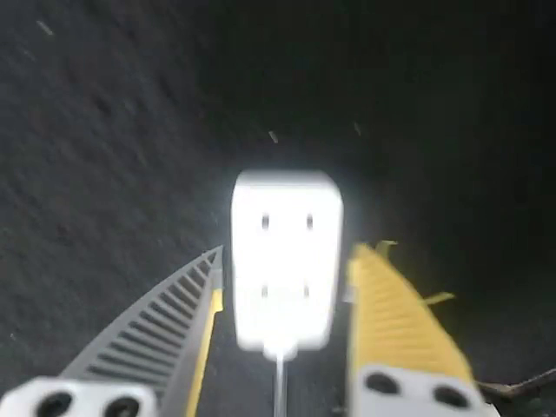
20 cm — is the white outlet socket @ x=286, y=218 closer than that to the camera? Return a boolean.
true
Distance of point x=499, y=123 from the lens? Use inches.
about 5.5 in
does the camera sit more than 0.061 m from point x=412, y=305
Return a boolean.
true
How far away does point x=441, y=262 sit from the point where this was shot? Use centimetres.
about 16.3 cm
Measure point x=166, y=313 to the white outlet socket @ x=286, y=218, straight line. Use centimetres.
about 4.1 cm
